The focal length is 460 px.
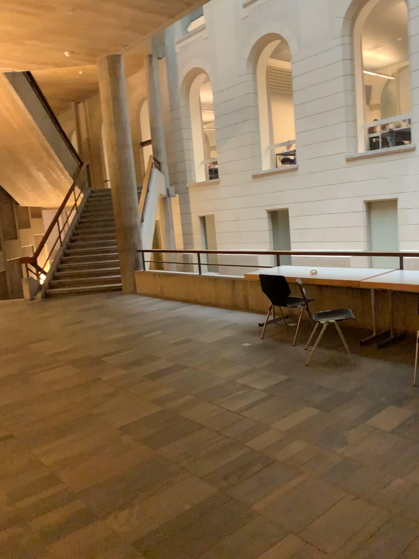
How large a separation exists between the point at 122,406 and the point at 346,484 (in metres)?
2.02

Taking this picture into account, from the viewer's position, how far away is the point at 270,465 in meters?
2.84

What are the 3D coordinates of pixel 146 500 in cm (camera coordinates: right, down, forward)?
(-36, 125, 260)

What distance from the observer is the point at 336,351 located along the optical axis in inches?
192

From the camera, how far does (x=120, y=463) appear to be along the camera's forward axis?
9.88 ft

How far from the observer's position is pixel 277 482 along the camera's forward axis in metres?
2.65

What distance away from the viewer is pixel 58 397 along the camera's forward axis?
4207 mm

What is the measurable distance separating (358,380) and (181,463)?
1889 mm

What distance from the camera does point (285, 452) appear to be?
9.77 ft

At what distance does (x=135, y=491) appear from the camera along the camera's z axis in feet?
8.82

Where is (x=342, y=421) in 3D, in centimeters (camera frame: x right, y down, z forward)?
(95, 103, 333)

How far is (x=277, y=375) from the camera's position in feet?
14.3

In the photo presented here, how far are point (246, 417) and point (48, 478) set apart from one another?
1454 millimetres

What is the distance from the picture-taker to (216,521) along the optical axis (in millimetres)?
2369

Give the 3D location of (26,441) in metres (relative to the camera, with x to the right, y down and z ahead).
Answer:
(-1.36, 1.20, 3.42)
